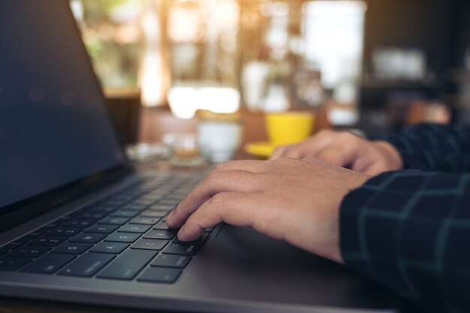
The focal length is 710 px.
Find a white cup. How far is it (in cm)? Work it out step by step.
Pixel: (220, 139)
Endpoints: (199, 140), (241, 137)
Size in pixels = sqrt((241 - 199)**2 + (140 - 137)**2) = 42 px
Physical size ~ 7.3 cm
Distance from the camera = focal length * physical size / size in pixels = 710 * 7.3 / 42 = 123.4 cm
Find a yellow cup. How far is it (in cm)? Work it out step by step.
Pixel: (289, 127)
Endpoints: (266, 130), (314, 122)
Size in pixels = sqrt((314 - 266)**2 + (130 - 122)**2) = 49 px
Physical size ~ 8.3 cm
Distance from the camera = focal length * physical size / size in pixels = 710 * 8.3 / 49 = 120.3 cm
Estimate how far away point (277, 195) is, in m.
0.573
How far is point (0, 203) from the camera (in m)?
0.659
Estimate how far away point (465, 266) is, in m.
0.494
